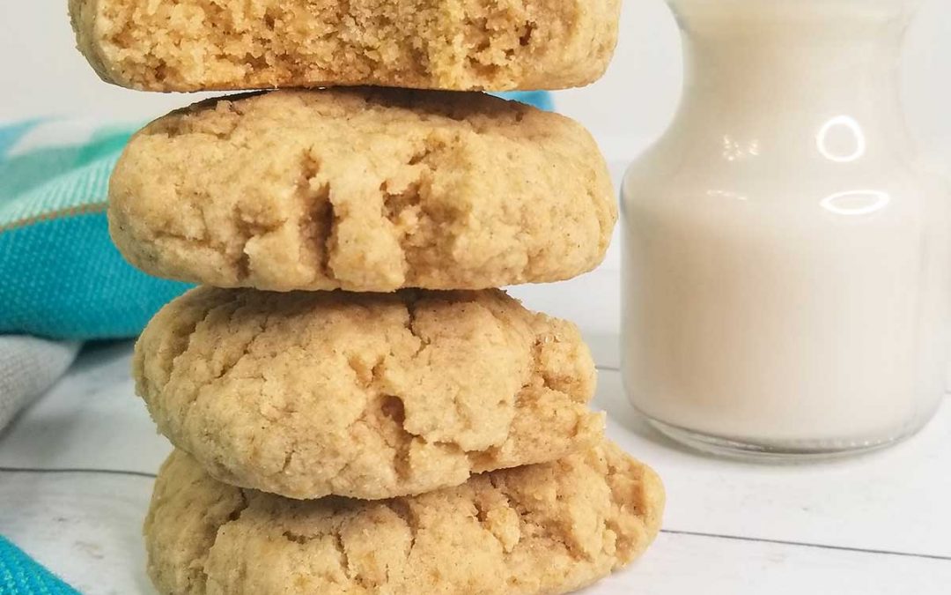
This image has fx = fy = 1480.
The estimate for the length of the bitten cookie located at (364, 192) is 6.4 cm.
